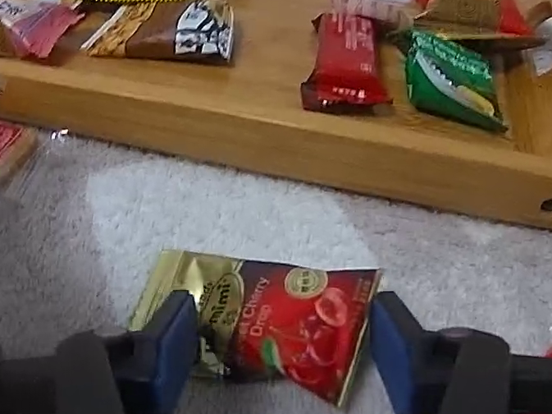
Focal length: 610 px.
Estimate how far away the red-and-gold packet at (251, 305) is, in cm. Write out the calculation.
Actual span ≈ 3.1 cm
Endpoints: (235, 380), (262, 262)
Span in the image = √((262 − 235)² + (380 − 262)²) = 121 px
Distance from the camera = focal length × actual span ÷ span in the image = 610 × 3.1 ÷ 121 = 15.6 cm
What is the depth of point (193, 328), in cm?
12.2
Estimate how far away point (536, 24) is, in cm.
32.6
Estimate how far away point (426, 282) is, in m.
0.188
